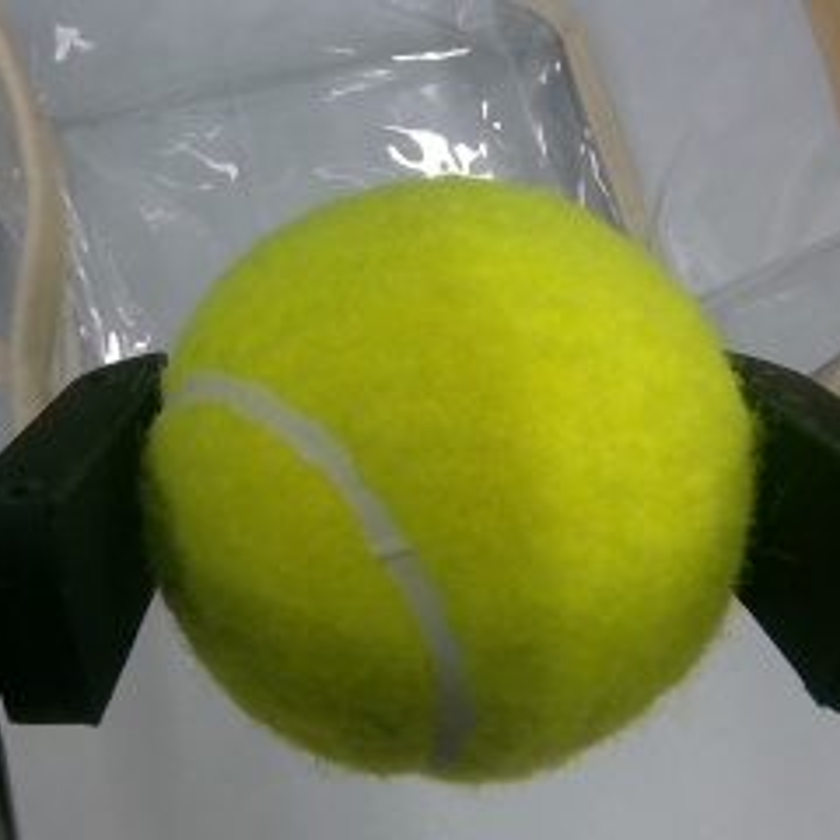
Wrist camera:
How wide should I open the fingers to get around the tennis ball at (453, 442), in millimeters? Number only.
66
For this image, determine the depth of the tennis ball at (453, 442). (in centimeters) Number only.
6.9
